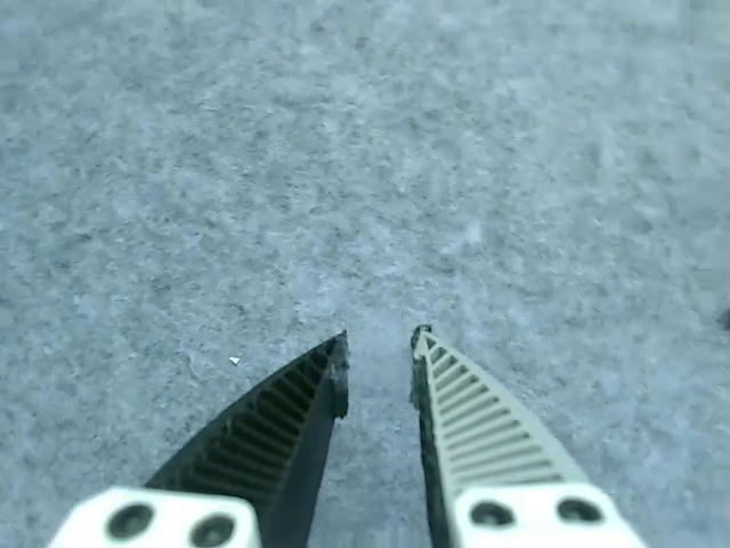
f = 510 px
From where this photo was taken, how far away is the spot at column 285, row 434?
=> 3.8 in
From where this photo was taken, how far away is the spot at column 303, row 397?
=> 4.2 in
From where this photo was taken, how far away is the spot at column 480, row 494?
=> 3.0 in
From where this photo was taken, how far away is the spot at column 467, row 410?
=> 3.9 in
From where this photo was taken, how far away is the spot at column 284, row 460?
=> 3.6 in
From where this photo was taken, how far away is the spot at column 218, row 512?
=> 2.9 in
